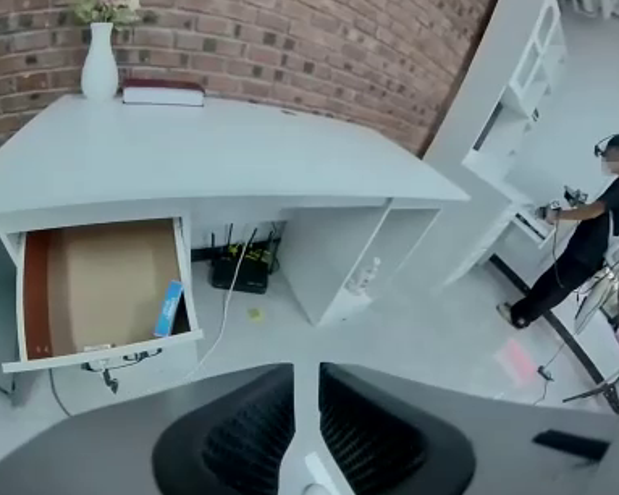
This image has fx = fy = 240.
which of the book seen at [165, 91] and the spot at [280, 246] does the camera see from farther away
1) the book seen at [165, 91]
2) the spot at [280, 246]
2
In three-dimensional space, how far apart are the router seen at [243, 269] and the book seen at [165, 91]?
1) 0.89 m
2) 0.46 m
1
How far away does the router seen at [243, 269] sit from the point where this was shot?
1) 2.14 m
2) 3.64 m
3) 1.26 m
3
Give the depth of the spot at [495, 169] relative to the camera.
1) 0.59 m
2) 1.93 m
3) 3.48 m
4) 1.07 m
2
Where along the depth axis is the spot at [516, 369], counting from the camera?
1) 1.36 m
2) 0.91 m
1
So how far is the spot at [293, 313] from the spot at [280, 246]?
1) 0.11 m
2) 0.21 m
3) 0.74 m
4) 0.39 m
4
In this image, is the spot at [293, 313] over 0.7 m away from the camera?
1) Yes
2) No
1
